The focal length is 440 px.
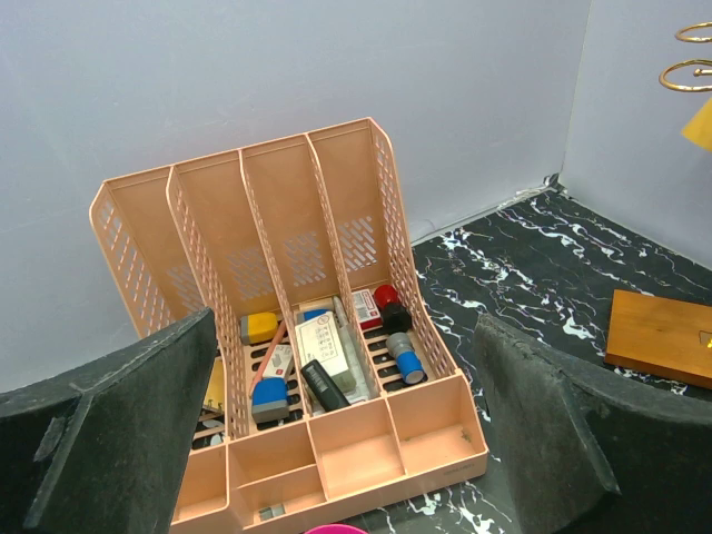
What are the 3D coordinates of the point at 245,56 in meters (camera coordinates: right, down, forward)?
(-0.129, -0.269, 0.546)

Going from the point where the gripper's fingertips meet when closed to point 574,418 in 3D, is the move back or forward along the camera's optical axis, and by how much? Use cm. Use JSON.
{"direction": "back", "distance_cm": 6.8}

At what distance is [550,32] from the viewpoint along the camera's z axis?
2.297 ft

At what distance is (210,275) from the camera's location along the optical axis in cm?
54.5

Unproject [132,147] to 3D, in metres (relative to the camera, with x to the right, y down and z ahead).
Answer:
(-0.271, -0.154, 0.545)

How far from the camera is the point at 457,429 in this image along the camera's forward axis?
479mm

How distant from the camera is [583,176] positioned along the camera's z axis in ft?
2.73

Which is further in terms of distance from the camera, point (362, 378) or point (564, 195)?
point (564, 195)

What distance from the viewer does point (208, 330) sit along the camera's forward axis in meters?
0.14

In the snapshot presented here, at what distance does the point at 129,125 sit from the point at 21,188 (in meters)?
0.15

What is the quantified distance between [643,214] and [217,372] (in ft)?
2.38

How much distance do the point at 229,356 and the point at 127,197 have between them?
22.3cm

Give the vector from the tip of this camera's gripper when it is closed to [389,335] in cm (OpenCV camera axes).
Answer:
(5.9, 7.1, 45.1)

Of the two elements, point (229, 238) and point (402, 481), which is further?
point (229, 238)

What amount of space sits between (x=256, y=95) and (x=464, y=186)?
0.41 metres

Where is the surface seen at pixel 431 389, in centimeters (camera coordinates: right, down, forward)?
(8.3, 12.1, 43.8)

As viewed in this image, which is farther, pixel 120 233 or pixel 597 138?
pixel 597 138

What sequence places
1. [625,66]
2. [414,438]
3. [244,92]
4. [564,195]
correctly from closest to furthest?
[414,438], [244,92], [625,66], [564,195]

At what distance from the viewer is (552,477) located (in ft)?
0.30

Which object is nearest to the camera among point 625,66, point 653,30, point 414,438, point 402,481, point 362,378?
point 402,481

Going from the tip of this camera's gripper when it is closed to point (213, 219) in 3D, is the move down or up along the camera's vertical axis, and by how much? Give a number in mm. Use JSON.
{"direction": "up", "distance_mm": 82}

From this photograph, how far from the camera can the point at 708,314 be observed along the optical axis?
1.729 ft

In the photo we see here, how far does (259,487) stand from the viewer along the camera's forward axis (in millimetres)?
413

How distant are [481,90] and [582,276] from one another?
0.34 m

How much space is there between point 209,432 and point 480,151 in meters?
0.62

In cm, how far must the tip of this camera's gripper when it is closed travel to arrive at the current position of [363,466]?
34.4

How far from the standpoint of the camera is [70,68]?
1.572 ft
